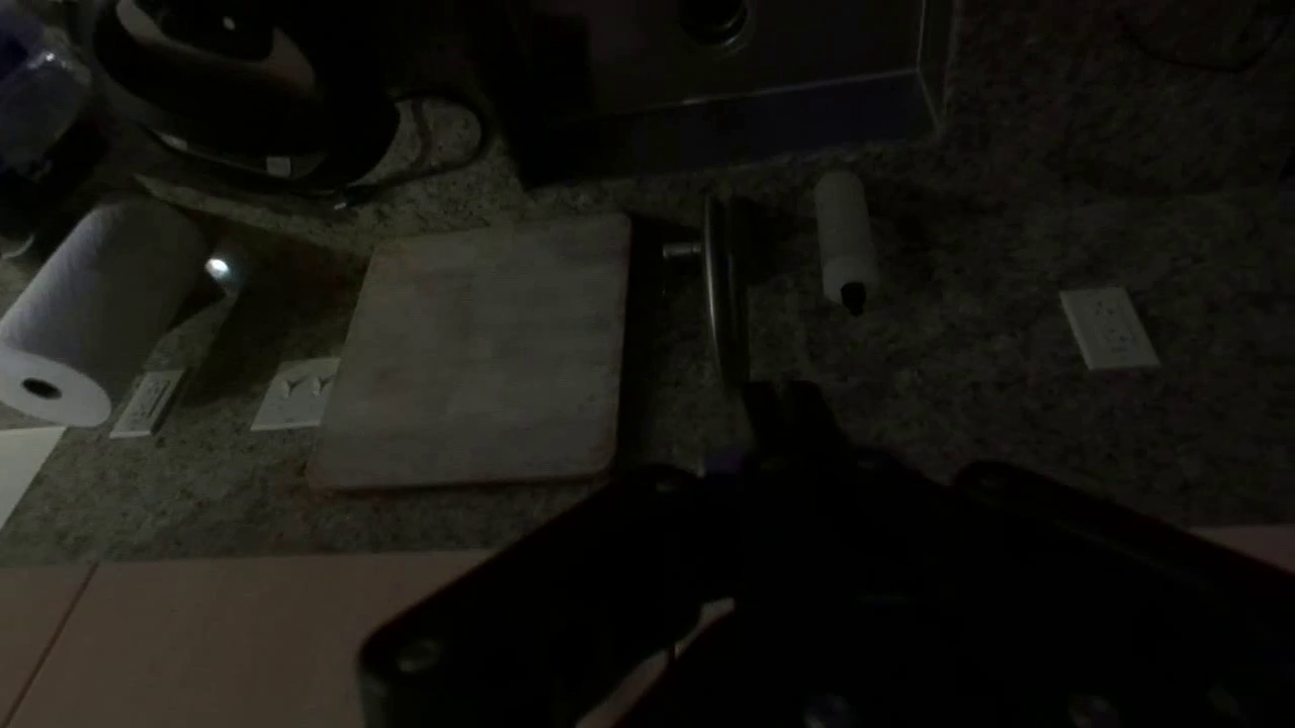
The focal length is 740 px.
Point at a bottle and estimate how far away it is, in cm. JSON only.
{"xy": [845, 228], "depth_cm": 86.6}
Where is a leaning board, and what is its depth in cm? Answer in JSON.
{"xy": [486, 353], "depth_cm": 92.5}
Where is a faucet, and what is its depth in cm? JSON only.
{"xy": [721, 282], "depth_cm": 66.9}
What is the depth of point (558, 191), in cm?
99.1
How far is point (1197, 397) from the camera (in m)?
0.745
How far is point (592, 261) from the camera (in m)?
0.972
